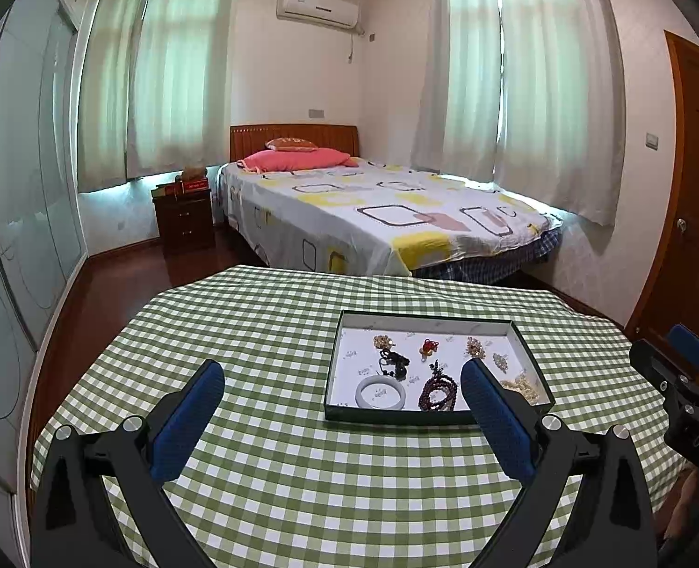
Ranking the spot at pixel column 259, row 193 and the spot at pixel column 253, row 507 by depth, the farther comes out as the spot at pixel column 259, row 193.
From the viewpoint of this photo, the spot at pixel column 548, row 81 is 1.11 m away.
Of the spot at pixel column 297, row 175 and the spot at pixel column 229, row 158, the one sitting further away is the spot at pixel column 229, row 158.
The estimated depth of the spot at pixel column 413, row 116 from the camera is 2.19 m.
The distance between the camera and the spot at pixel column 387, row 88 comes out to 2.31 m.
